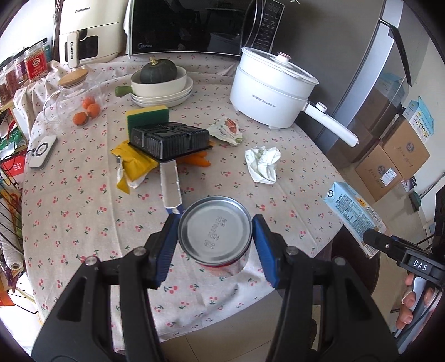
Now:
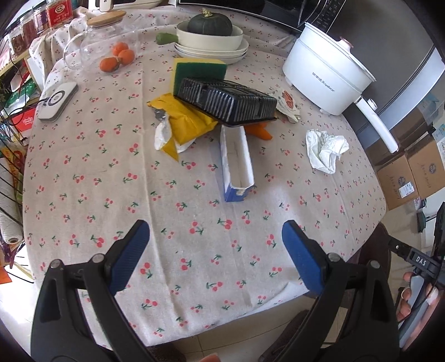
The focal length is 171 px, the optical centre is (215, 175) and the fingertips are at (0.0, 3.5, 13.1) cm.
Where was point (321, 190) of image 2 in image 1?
[265, 200]
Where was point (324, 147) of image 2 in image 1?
[260, 161]
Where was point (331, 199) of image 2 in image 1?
[279, 206]
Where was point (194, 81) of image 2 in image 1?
[139, 130]
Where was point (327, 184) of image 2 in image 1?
[273, 194]
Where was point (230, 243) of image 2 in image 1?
[179, 254]
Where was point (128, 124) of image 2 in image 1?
[98, 170]
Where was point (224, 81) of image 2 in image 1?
[167, 123]
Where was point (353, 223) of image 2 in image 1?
[310, 224]
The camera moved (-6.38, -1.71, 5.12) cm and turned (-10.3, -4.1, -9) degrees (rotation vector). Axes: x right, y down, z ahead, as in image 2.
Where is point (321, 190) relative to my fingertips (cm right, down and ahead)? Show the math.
In image 1: (265, 200)
Lens distortion: too large to triangulate
Estimated depth ≈ 23.3 cm
Right of the camera ≈ 16.8 cm
Down from the camera ≈ 2.4 cm
Offset = (right, down, depth) - fingertips = (16.8, 2.4, 23.3) - (0.0, 3.5, 13.1) = (16.8, -1.1, 10.2) cm
Between the fingers? no
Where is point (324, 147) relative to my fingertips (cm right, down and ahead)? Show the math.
In image 1: (260, 161)
Lens distortion: too large to triangulate
Estimated depth ≈ 21.9 cm
Right of the camera ≈ 16.6 cm
Down from the camera ≈ -4.3 cm
Offset = (right, down, depth) - fingertips = (16.6, -4.3, 21.9) - (0.0, 3.5, 13.1) = (16.6, -7.8, 8.8) cm
Between the fingers? no
